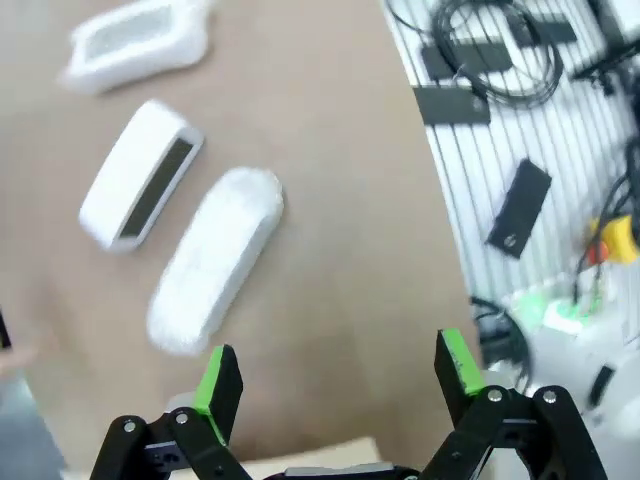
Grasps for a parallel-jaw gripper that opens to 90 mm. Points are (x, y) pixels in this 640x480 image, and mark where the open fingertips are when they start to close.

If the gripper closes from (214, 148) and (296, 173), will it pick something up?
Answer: No

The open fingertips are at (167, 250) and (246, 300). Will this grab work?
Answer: Yes

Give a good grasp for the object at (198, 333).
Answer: [[178, 240], [248, 284]]

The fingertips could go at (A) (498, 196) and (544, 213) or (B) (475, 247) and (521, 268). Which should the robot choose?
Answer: A

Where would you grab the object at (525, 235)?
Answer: [[498, 194], [540, 222]]

